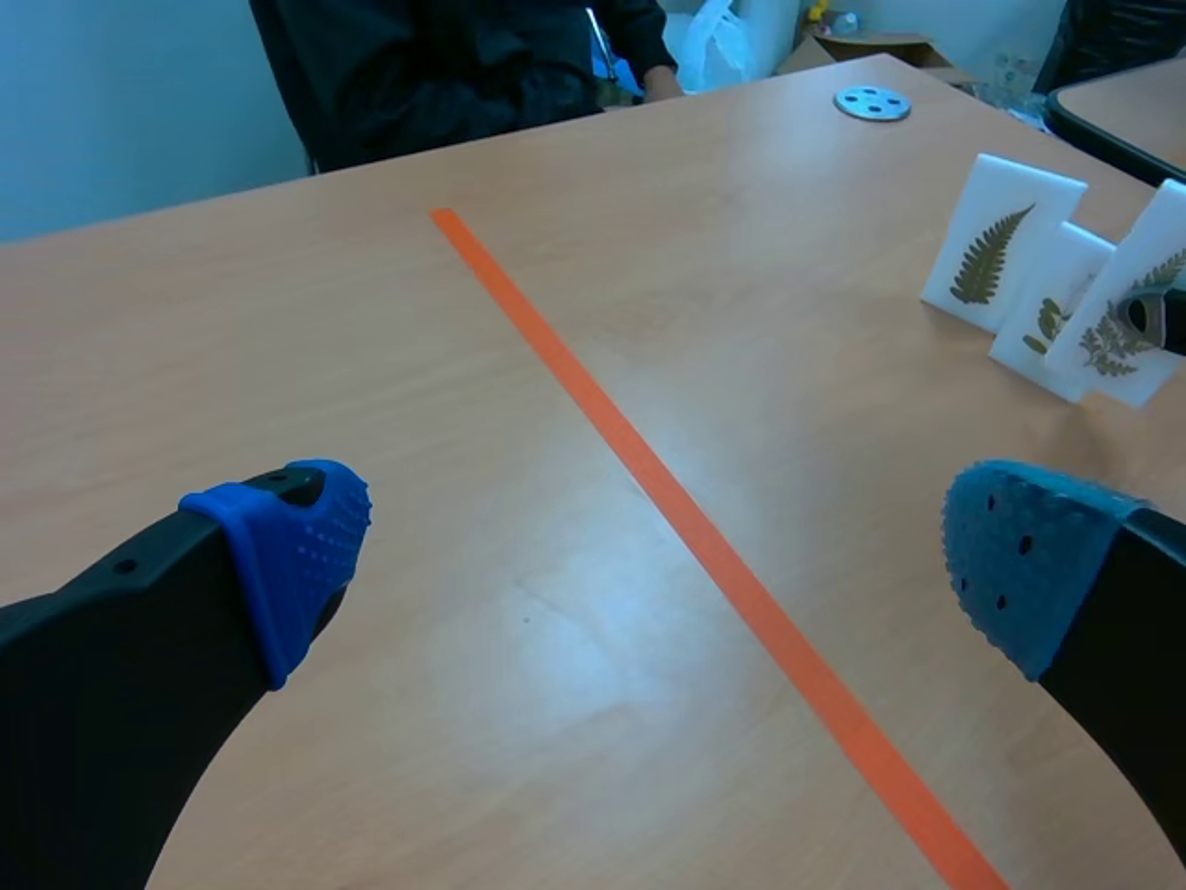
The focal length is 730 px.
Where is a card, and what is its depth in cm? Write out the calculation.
Pixel: (1010, 208)
Edges: (964, 317), (1033, 170)
Apparent size = √((1033 - 964)² + (317 - 170)²) = 162 px
Physical size ≈ 10.1 cm
Depth = focal length · physical size / apparent size = 730 · 10.1 / 162 = 45.5 cm
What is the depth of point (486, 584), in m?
0.35
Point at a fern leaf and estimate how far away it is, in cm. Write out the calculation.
Pixel: (983, 267)
Edges: (966, 303), (1004, 217)
Apparent size = √((1004 - 966)² + (303 - 217)²) = 94 px
Physical size ≈ 6.0 cm
Depth = focal length · physical size / apparent size = 730 · 6.0 / 94 = 46.6 cm
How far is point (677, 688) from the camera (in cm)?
32.3
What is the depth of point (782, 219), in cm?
56.9
